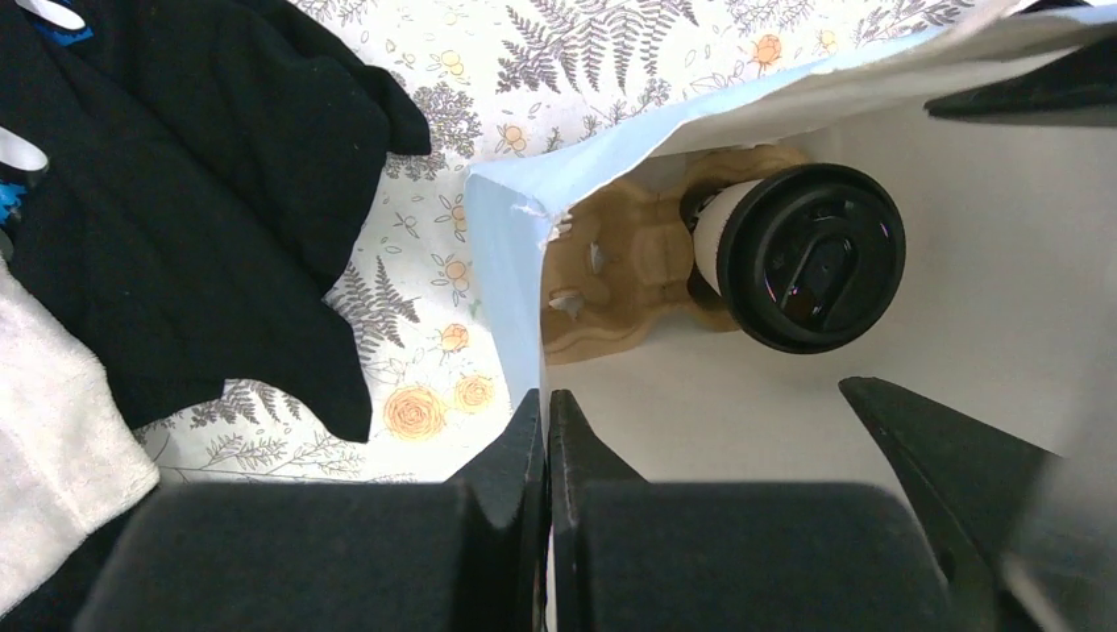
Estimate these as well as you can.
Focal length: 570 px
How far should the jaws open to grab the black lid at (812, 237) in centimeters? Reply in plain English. The estimated width of the black lid at (812, 237) is 8.1 cm.
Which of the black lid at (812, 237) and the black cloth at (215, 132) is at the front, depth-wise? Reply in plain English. The black lid at (812, 237) and the black cloth at (215, 132) differ in depth, and the closer of them is the black lid.
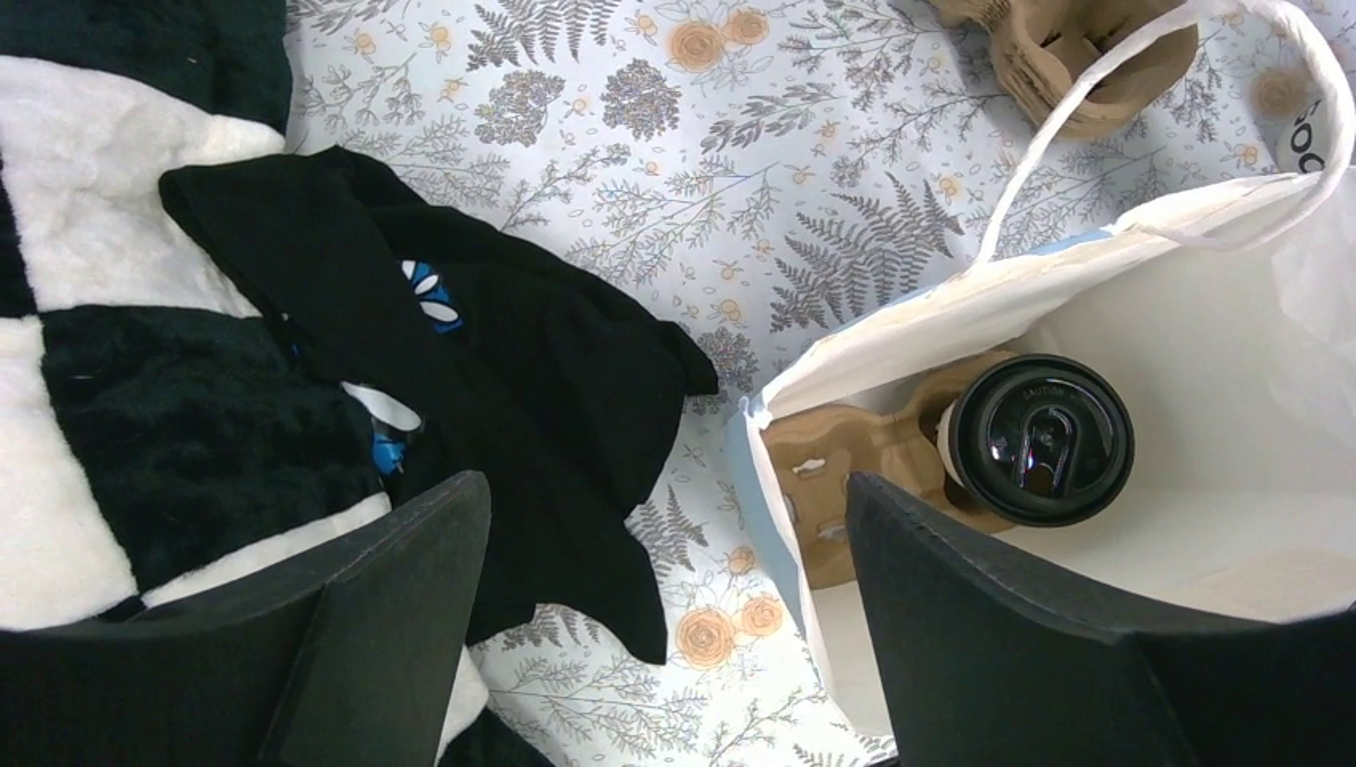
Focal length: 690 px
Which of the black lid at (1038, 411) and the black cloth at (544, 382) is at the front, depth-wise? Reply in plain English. The black lid at (1038, 411) and the black cloth at (544, 382) differ in depth, and the closer of them is the black lid.
